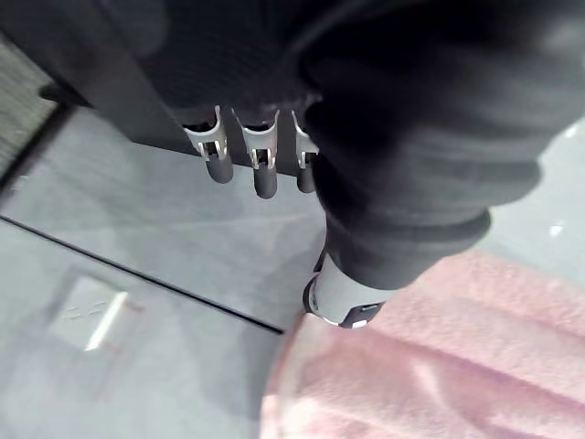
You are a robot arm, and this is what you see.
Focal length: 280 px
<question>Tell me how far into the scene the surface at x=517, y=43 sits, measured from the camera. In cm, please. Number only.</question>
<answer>5.5</answer>
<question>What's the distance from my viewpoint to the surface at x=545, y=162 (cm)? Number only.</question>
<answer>32.5</answer>
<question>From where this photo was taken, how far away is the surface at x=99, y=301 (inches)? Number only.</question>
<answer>15.8</answer>
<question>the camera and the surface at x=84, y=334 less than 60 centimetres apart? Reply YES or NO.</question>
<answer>YES</answer>
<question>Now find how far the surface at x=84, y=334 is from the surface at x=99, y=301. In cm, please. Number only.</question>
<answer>4.6</answer>
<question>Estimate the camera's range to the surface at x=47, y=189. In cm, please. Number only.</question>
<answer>54.0</answer>
